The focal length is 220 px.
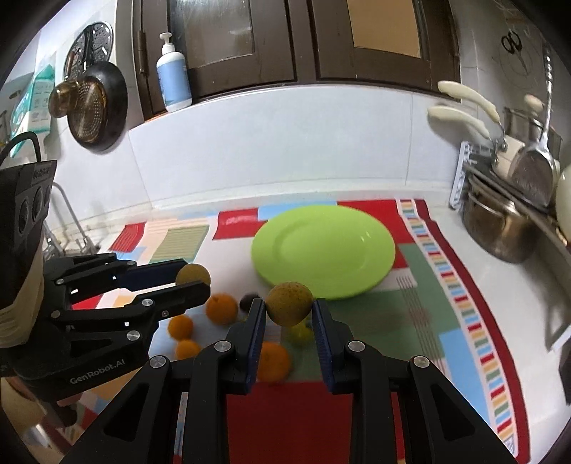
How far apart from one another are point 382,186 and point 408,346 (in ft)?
1.05

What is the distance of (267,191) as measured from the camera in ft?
1.41

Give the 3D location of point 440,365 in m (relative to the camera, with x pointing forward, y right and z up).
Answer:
(0.170, 0.166, -0.131)

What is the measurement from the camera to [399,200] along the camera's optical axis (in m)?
0.40

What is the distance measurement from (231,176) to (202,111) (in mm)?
147

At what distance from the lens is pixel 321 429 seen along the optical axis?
0.478 ft

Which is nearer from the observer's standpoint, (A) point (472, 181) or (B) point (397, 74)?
(A) point (472, 181)

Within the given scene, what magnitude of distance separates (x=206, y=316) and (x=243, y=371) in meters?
0.22

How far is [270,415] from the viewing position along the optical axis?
0.531 feet

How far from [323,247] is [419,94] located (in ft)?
1.18

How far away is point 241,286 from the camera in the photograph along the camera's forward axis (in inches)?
11.78

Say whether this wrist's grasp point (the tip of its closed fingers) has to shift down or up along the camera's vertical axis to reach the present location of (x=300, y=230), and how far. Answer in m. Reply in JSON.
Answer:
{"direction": "up", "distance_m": 0.062}

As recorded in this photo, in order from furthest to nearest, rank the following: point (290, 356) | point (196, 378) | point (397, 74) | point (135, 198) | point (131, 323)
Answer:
1. point (135, 198)
2. point (397, 74)
3. point (290, 356)
4. point (131, 323)
5. point (196, 378)

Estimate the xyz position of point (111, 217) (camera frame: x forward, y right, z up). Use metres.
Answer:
(0.467, -0.497, 0.080)

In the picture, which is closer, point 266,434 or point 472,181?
point 266,434

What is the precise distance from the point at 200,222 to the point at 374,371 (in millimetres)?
441

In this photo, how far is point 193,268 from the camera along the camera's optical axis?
150 mm

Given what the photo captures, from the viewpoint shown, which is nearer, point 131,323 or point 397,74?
point 131,323

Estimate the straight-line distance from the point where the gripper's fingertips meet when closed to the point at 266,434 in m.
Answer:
0.14

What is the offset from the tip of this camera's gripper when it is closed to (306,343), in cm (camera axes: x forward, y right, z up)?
(8.2, 1.7, -6.4)

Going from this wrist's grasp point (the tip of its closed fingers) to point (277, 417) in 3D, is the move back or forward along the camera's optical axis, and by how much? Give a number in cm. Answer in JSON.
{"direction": "forward", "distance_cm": 3.1}

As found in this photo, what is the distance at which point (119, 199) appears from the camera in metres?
0.44

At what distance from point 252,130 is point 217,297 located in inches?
11.58

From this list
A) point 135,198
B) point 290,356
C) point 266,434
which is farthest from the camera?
point 135,198

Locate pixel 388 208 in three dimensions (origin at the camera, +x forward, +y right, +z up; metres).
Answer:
(0.401, 0.198, 0.073)

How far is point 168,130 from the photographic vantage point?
347 millimetres

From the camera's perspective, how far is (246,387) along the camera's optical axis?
6.3 centimetres
